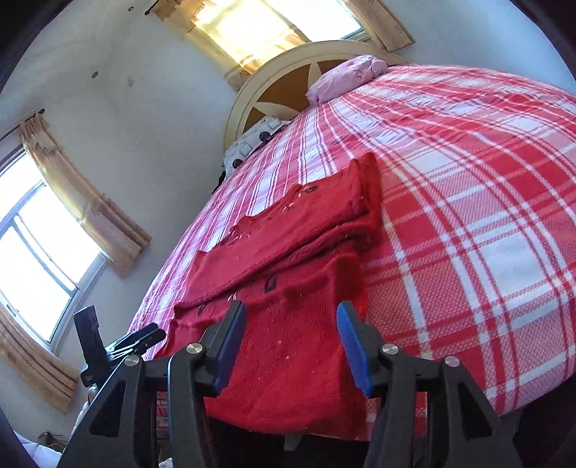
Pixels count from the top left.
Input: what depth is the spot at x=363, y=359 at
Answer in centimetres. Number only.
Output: 7.2
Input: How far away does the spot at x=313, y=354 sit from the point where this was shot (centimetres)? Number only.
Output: 15.2
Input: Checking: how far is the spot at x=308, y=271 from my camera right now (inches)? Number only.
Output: 8.7
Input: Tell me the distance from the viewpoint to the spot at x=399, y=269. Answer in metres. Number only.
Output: 0.161
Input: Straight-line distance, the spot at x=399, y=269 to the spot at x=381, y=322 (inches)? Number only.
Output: 1.7
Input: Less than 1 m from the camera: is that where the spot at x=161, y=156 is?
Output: no
